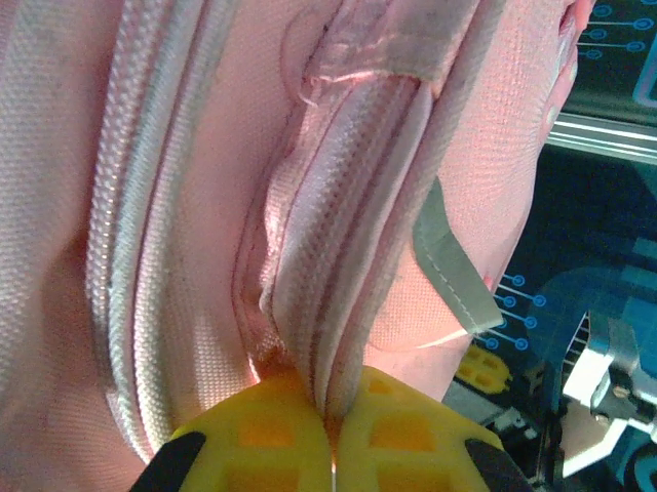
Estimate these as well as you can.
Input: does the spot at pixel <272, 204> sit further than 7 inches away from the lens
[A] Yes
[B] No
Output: [B]
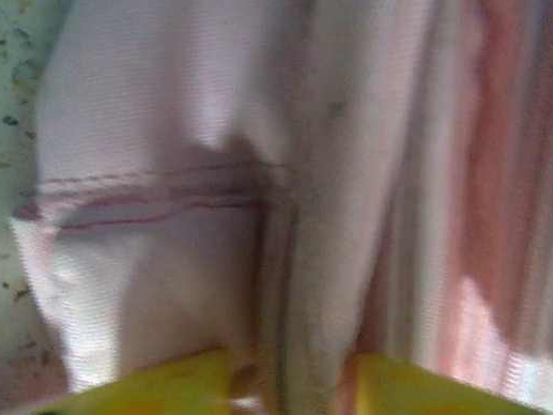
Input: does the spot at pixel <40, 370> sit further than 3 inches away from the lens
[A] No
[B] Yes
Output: [B]
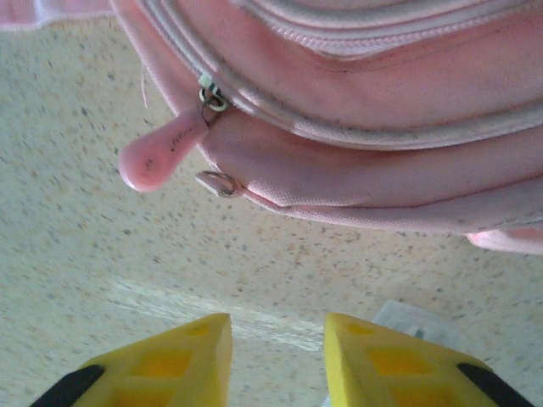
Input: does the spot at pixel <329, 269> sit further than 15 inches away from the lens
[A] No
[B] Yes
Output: [A]
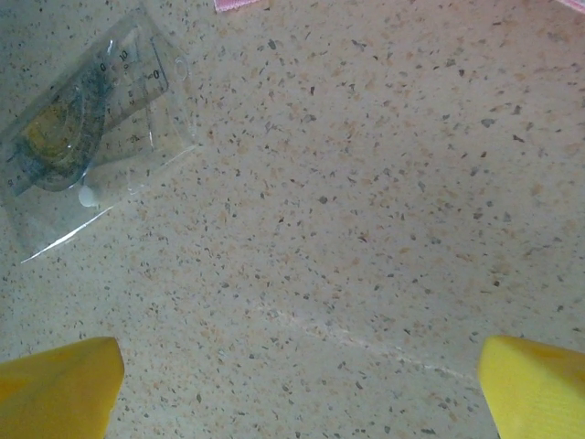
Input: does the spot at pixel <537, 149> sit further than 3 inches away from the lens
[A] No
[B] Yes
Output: [B]
